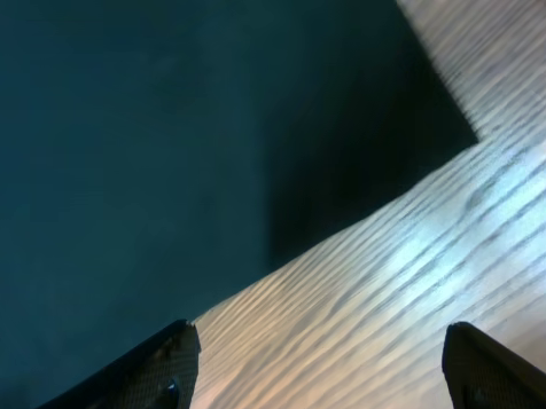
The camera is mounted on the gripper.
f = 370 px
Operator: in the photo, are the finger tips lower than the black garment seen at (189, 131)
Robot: yes
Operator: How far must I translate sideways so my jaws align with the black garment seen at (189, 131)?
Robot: 53 mm to the left
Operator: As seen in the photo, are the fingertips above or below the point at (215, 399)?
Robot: above
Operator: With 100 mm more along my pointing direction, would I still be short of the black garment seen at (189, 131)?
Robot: no
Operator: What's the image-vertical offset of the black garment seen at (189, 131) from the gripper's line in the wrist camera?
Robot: 36 mm up
